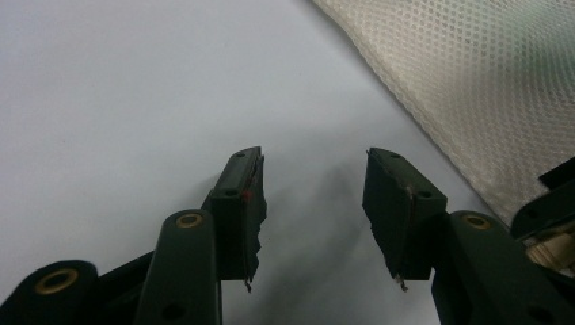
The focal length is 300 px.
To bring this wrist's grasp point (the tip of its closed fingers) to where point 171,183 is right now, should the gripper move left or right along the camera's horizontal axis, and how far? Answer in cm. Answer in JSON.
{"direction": "left", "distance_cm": 5.7}

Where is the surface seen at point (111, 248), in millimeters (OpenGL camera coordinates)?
(-65, -32, -108)

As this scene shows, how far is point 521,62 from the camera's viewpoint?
15.3cm

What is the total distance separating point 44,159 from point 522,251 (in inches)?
6.39

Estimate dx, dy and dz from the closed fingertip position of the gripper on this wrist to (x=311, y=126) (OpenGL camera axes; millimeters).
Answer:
(1, 24, -22)

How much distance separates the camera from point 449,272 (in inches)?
2.49

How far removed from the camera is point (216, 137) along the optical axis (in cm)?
13.0

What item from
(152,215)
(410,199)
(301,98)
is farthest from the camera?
(301,98)

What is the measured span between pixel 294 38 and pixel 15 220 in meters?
0.147

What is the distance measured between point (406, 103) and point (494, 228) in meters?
0.088

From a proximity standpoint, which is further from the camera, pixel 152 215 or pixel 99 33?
pixel 99 33

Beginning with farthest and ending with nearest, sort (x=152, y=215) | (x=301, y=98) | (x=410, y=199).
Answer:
(x=301, y=98)
(x=152, y=215)
(x=410, y=199)

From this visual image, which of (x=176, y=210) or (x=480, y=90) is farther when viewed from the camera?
(x=480, y=90)

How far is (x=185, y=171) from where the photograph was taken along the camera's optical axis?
4.83 inches

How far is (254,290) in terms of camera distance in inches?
4.11

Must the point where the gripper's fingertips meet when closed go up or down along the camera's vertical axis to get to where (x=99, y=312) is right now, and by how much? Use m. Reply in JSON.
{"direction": "down", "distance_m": 0.023}

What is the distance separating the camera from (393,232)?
76 mm

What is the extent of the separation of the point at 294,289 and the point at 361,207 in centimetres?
4.1

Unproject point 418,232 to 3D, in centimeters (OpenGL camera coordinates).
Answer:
(3.1, -1.7, -7.0)

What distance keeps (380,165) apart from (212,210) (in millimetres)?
49

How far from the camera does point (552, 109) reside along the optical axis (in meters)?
0.143

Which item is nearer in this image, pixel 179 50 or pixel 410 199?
pixel 410 199

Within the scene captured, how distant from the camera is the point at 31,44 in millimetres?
148

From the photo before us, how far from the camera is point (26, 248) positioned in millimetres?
107

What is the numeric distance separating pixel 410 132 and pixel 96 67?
0.154 metres

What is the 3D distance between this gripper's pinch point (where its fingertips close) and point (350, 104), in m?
0.050

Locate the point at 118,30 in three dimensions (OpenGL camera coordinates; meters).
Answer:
(-0.090, 0.070, -0.155)
